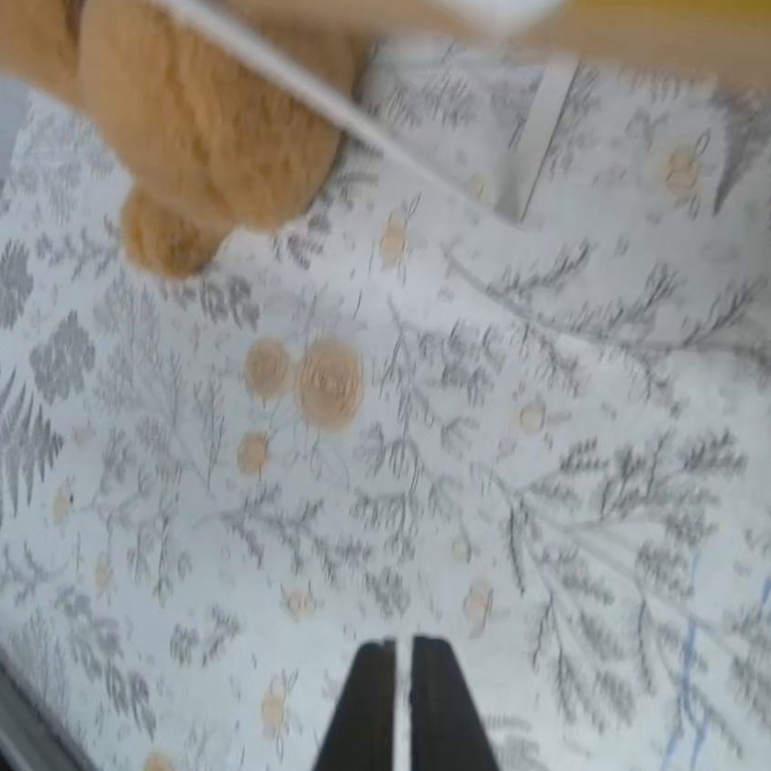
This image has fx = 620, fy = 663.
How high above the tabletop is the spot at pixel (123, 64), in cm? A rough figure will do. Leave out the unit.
10
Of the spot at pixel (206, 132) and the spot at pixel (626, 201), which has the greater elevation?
spot at pixel (206, 132)
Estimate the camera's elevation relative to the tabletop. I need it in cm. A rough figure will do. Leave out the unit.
22
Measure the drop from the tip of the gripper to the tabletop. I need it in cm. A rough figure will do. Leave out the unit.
14
